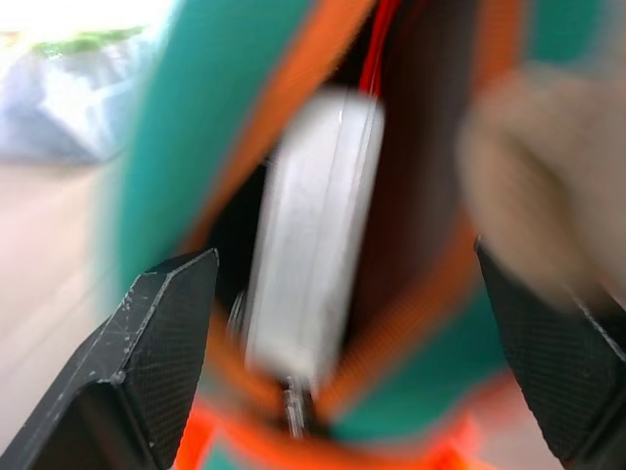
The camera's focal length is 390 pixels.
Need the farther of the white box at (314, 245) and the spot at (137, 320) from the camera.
white box at (314, 245)

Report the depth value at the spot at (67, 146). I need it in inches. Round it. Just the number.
19

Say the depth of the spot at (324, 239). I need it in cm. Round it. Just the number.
10

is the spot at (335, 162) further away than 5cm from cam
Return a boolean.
true

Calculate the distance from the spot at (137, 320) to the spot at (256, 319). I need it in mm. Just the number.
41

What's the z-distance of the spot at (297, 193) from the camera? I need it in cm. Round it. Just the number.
9

